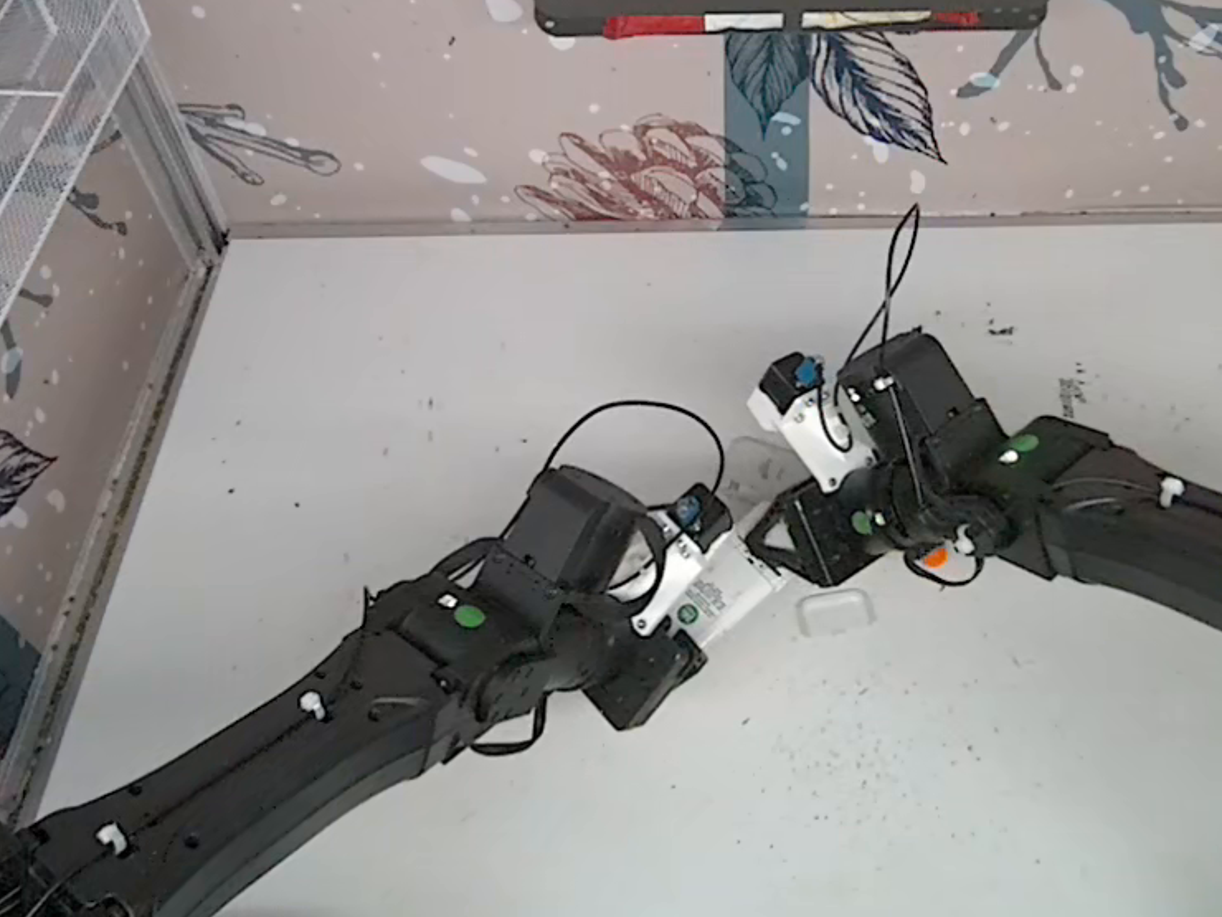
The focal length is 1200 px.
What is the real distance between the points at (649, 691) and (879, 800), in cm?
23.5
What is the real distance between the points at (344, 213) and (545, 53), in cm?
29.6
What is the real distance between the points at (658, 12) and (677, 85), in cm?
24.3
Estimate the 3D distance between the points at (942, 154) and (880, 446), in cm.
58.0
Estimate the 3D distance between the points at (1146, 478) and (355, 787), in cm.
40.7
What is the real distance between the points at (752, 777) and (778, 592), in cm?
14.4
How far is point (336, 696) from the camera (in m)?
0.54
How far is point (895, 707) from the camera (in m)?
0.91
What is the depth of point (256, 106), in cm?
117.4
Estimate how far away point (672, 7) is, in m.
0.91
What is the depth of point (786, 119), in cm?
119.9
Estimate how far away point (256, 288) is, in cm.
122.5
